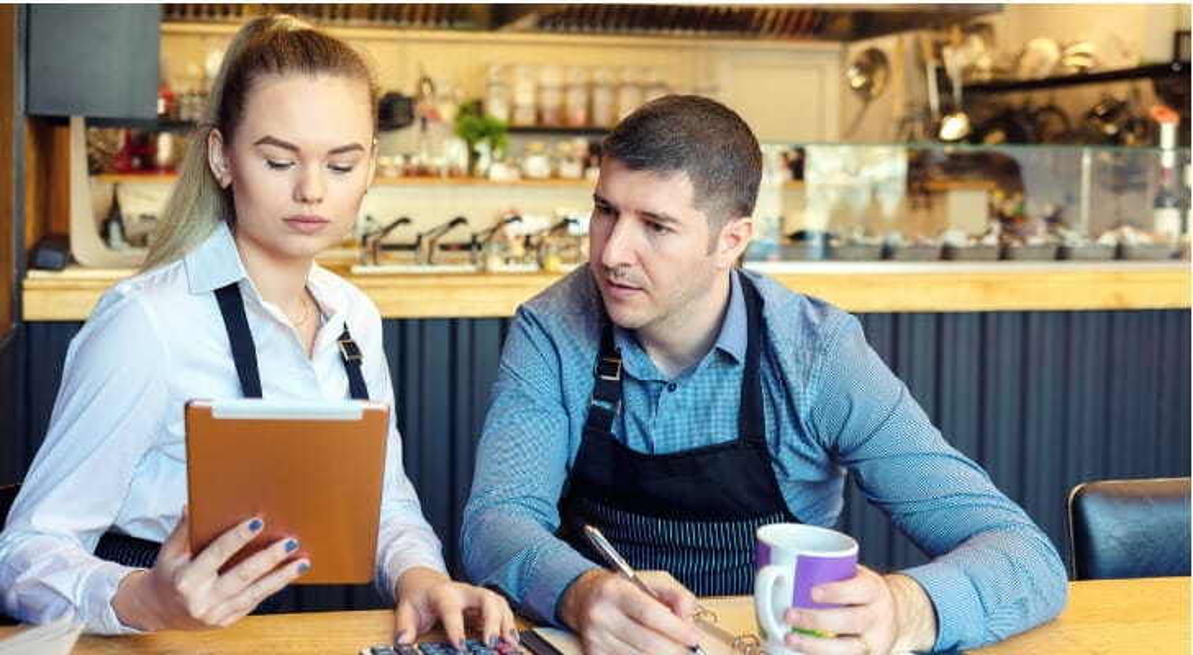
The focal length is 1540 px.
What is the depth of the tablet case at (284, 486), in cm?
138.0
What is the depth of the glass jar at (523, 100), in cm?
756.6
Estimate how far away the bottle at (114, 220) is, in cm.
509.4
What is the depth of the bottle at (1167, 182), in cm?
446.9
